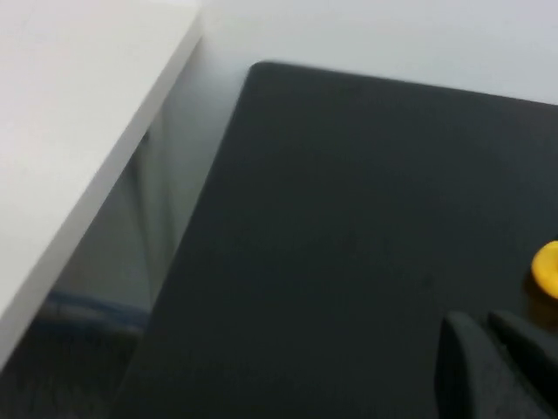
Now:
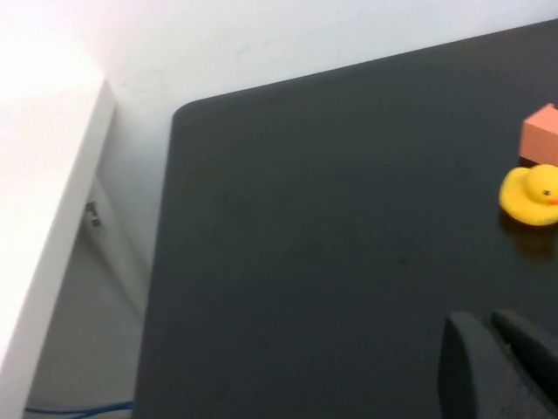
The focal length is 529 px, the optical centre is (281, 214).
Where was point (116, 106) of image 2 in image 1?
[201, 38]
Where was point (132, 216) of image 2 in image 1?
[171, 145]
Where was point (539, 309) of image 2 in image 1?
hidden
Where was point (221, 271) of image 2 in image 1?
[257, 231]
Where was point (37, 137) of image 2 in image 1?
[123, 40]
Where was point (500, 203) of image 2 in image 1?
[530, 268]
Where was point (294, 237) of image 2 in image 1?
[332, 226]
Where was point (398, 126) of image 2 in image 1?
[459, 160]
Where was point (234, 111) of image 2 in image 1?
[309, 86]
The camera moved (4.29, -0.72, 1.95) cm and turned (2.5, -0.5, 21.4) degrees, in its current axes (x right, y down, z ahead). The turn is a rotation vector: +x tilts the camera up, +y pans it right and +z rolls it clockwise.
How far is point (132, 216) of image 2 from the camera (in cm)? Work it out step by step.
Match in image 1: (171, 145)
Lens distortion: small
Corrected for the turn = (171, 145) rotated by (-2.5, 0.5, -21.4) degrees = (163, 212)
Parallax in x = 163 - 132 = 31 px
Pixels from centre = 163 - 281 = -118 px
Depth = (focal length * move right - pixels from centre * move ahead) / parallax = (529 * 4.29 - (-118) * 1.95) / 31 = (2269.41 - (-230.1)) / 31 = 2499.51 / 31 = 80.6 cm
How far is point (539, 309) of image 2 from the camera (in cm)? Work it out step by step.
Match in image 1: hidden, so can't triangulate
Depth by eye ~ 34.8 cm
